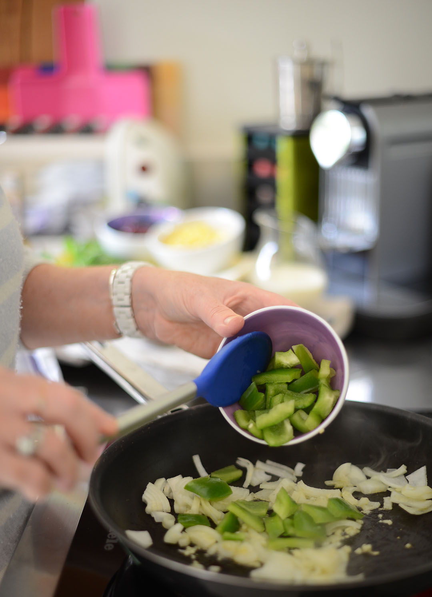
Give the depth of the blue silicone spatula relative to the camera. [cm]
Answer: 75.2 cm.
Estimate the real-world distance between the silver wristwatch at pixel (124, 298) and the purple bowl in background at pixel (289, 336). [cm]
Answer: 16.8 cm.
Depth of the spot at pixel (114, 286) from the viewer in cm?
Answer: 88.3 cm.
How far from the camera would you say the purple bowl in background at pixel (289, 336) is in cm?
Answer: 80.2 cm.
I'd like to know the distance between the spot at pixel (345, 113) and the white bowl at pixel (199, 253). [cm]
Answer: 26.3 cm.
